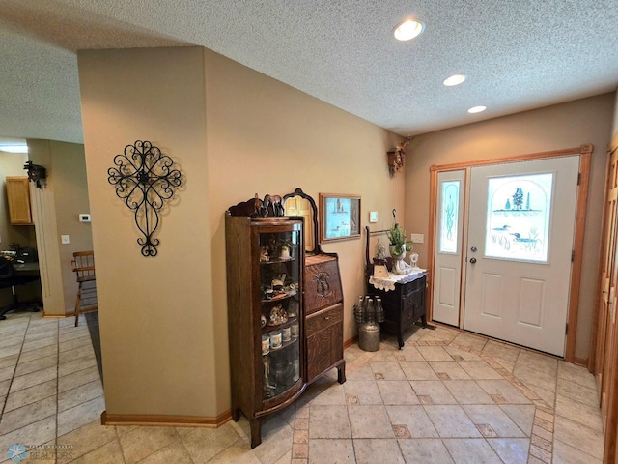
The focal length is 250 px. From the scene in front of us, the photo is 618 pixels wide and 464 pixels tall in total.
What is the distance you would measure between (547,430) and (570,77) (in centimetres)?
265

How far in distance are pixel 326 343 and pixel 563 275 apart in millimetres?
2527

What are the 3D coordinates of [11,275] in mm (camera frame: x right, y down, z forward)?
(-4383, 632, 3715)

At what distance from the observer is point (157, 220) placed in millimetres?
1748

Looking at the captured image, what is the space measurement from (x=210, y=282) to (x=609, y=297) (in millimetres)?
3005

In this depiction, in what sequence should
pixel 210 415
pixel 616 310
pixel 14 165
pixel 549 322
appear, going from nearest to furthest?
pixel 616 310
pixel 210 415
pixel 549 322
pixel 14 165

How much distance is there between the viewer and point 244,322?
1704 mm

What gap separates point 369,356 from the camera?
2.72 meters

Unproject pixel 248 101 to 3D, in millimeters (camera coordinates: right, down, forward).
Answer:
(-460, -997, 1925)

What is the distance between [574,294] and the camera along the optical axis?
2.52 metres

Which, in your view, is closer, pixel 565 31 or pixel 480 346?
pixel 565 31

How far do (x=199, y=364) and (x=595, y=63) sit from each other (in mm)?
3573

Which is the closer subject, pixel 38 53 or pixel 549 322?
pixel 38 53

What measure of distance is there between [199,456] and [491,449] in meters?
1.86

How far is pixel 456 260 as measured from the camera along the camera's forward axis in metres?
3.26

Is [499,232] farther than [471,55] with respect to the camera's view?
Yes

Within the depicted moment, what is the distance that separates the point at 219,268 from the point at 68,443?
59.7 inches

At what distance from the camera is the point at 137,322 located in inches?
71.1

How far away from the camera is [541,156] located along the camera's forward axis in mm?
2627

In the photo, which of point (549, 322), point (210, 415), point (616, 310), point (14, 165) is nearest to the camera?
point (616, 310)

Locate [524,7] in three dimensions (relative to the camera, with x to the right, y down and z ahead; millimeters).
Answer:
(1132, -1177, 1324)

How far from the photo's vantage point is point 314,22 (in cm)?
144

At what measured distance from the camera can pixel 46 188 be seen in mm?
3713
